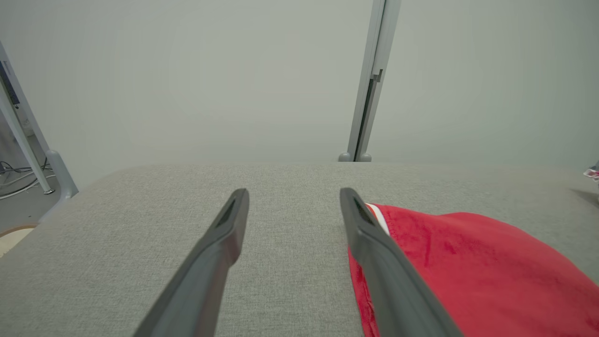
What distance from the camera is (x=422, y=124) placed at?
2.449 ft

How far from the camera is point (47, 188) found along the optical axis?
0.843 meters

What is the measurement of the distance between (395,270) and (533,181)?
55.2cm

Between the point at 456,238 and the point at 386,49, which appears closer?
the point at 456,238

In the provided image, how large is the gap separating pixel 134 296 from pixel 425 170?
0.465m

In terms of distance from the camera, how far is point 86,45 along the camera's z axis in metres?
0.569

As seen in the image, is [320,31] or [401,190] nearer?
[401,190]

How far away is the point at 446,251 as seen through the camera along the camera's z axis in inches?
8.31

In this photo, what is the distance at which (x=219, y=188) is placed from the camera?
0.344 meters

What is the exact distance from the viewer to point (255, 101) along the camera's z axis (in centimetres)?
68.1

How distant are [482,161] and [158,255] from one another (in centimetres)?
102.6

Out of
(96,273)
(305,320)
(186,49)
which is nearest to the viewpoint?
(305,320)

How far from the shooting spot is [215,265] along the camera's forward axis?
67 millimetres

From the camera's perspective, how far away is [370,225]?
0.273 ft

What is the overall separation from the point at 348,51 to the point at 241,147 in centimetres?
43.2

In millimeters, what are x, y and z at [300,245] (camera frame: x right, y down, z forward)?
(0, 74, 250)

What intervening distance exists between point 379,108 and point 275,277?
25.63 inches

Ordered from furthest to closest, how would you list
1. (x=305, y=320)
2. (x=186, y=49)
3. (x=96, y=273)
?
1. (x=186, y=49)
2. (x=96, y=273)
3. (x=305, y=320)

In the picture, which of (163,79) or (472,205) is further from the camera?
(163,79)

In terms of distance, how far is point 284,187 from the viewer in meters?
0.353

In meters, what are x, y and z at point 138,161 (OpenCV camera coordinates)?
(-0.541, -0.057, 0.745)

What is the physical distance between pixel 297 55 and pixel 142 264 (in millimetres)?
607

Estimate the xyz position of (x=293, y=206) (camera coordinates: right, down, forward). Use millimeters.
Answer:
(-10, 38, 310)
